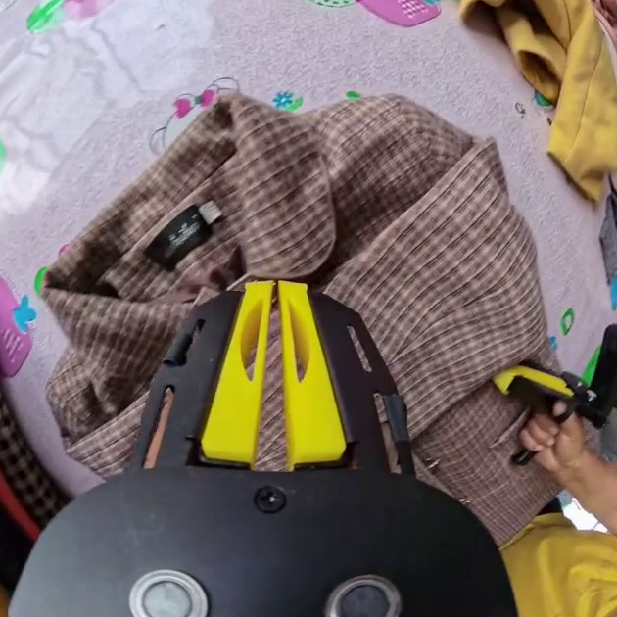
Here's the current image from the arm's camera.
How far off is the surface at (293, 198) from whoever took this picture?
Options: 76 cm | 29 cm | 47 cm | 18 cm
18 cm

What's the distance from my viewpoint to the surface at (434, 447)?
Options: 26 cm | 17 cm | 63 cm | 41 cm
26 cm

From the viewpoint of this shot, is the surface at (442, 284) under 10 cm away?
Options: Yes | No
No

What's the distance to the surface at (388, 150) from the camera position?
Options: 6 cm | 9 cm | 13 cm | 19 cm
19 cm

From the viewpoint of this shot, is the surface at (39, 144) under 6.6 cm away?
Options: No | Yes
No

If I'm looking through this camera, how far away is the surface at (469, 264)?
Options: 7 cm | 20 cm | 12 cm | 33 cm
20 cm

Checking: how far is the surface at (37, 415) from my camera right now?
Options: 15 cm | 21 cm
21 cm

